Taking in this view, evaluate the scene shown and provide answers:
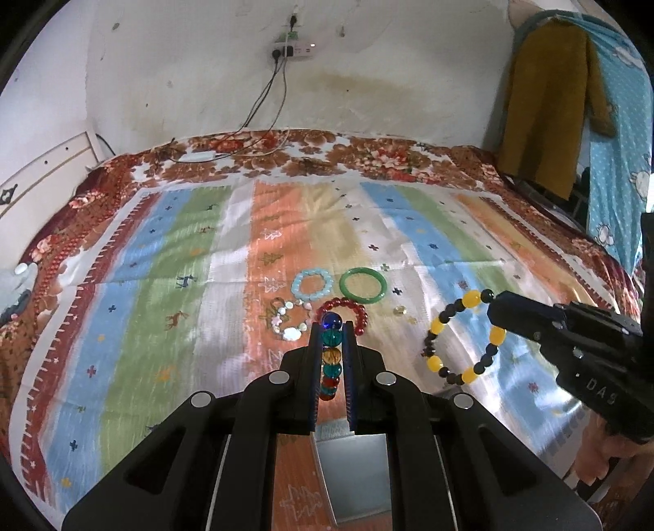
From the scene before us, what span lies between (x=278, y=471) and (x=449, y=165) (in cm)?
117.3

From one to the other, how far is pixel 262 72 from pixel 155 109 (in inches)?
18.90

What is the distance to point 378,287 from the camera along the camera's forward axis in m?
0.390

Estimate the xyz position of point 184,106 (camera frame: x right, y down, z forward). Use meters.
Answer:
(-0.606, -0.671, 0.737)

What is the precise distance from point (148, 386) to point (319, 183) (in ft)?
2.116

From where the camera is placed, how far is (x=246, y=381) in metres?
0.244

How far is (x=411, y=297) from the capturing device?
0.380 metres

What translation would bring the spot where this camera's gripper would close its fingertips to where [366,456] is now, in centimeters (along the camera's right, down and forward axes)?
(3.4, 14.7, 6.2)

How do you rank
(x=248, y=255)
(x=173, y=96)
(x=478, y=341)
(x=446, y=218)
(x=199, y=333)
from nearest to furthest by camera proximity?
(x=199, y=333)
(x=478, y=341)
(x=248, y=255)
(x=446, y=218)
(x=173, y=96)

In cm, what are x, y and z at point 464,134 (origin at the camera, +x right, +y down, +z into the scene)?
(71.3, -72.6, 106.4)

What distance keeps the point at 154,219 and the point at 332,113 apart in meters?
0.817

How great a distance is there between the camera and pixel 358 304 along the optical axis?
0.361 m

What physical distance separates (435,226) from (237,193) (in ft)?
1.664

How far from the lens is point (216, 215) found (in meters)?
0.510

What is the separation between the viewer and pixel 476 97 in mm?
920

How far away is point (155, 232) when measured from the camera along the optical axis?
443 millimetres

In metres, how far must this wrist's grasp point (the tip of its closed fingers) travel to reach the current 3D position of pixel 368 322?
0.216

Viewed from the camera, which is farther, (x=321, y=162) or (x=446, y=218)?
(x=321, y=162)

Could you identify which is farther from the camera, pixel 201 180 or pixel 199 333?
pixel 201 180

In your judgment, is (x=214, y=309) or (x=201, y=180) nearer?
(x=214, y=309)

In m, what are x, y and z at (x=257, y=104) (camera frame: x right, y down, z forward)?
(-0.300, -0.670, 0.829)

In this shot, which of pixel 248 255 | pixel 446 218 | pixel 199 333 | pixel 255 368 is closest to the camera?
pixel 255 368

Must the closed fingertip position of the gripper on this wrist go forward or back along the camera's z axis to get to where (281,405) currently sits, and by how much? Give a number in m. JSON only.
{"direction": "back", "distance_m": 0.062}

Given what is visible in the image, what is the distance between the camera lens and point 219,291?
13.67 inches

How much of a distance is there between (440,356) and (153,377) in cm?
36.1

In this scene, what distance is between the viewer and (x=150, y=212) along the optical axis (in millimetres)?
509

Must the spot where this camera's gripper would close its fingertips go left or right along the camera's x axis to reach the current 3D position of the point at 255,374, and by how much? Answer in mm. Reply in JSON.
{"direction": "left", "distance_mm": 85}
